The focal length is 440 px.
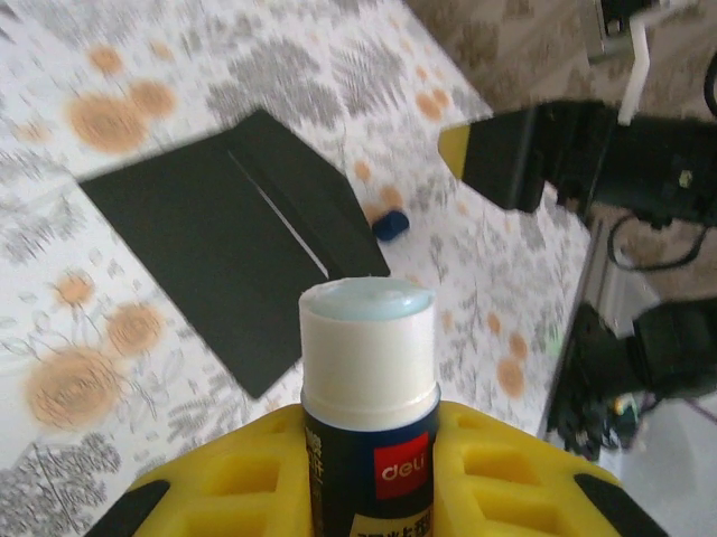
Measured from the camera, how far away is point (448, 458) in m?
0.069

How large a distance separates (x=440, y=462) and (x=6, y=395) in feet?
0.764

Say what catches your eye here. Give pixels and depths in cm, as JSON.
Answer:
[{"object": "glue stick", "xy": [369, 369], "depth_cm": 7.2}]

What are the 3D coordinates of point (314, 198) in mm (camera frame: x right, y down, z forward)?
(-40, -59, 366)

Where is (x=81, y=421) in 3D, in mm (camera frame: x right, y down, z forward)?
(-144, 78, 221)

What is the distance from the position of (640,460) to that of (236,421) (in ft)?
1.595

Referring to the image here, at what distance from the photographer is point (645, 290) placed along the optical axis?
707 millimetres

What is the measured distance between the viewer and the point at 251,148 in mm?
350

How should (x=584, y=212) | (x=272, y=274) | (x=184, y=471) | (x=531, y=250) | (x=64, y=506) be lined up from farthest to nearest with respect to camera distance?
(x=531, y=250) > (x=272, y=274) > (x=584, y=212) > (x=64, y=506) > (x=184, y=471)

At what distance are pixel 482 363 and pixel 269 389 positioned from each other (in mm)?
216

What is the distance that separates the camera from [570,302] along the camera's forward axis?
0.552 m

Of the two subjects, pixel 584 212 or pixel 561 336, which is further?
pixel 561 336

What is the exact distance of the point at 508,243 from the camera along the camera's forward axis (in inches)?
20.43

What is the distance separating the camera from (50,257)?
241 mm

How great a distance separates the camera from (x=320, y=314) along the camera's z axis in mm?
74

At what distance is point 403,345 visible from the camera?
0.239 ft

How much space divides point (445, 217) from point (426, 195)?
32 mm

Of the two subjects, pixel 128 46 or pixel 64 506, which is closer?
pixel 64 506
